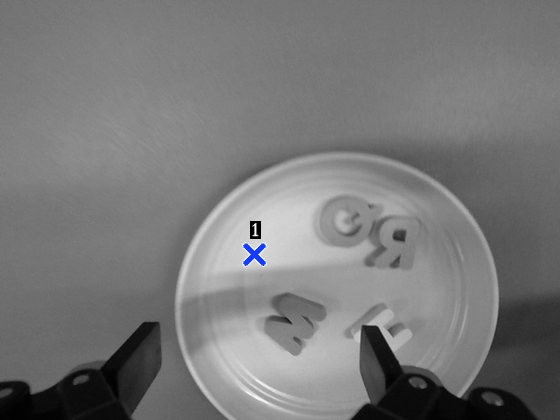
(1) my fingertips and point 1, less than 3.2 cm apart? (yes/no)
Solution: no
